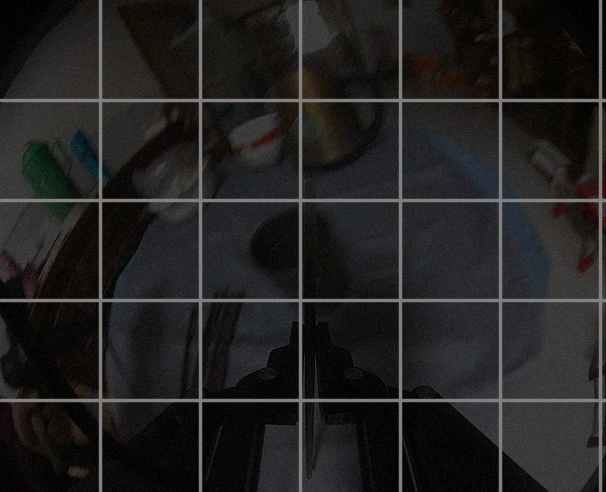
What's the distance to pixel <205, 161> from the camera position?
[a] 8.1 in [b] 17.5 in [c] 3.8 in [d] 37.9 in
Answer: b
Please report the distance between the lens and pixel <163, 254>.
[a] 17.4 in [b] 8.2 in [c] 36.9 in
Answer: a
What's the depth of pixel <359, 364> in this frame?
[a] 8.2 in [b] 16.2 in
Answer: a
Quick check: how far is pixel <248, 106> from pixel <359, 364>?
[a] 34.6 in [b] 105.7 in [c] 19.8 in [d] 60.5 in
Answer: b
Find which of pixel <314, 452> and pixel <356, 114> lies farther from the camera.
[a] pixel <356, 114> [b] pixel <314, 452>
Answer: a
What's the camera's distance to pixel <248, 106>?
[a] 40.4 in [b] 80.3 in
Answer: b
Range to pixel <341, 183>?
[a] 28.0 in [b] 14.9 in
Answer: b
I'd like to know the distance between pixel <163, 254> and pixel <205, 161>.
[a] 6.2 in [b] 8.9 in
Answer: b
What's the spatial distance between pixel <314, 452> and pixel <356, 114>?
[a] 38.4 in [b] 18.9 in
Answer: b
